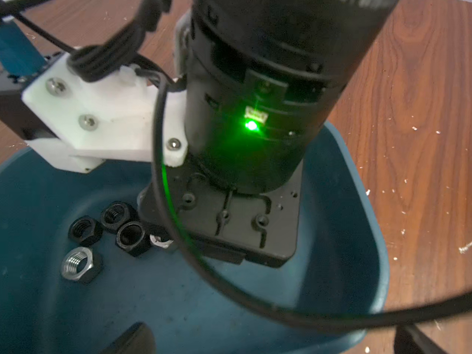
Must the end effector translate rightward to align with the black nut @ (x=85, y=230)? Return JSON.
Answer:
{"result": false}
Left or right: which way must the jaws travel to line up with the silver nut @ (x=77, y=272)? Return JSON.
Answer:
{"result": "left"}
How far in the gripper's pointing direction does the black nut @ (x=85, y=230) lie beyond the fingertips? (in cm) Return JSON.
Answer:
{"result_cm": 11.1}
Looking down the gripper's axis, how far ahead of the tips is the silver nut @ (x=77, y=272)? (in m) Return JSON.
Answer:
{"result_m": 0.085}
